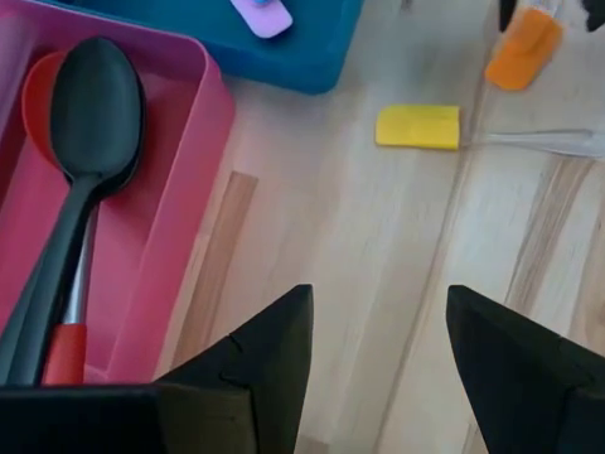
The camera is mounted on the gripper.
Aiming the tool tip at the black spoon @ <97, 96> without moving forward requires 0.187m left and 0.047m up.
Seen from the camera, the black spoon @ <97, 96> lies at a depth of 0.290m.
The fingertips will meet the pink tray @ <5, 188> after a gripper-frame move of 0.288m left, 0.025m down and 0.225m forward.
